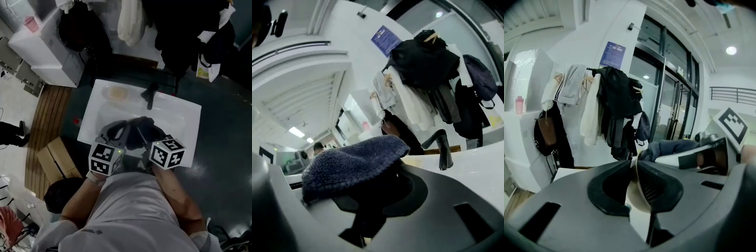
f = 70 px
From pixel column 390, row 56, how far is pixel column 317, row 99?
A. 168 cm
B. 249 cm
B.
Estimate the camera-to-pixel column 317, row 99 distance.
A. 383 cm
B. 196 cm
B.
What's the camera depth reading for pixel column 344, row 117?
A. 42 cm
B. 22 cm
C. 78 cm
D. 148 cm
D.
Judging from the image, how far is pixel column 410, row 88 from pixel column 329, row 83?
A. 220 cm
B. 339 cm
A.
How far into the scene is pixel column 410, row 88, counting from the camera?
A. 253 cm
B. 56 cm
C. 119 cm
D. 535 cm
B.
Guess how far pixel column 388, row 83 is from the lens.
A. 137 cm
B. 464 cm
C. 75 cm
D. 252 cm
C.
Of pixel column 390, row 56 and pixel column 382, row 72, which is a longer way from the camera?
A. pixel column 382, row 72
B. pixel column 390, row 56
A.
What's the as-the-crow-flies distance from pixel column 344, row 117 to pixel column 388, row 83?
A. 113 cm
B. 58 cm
A.
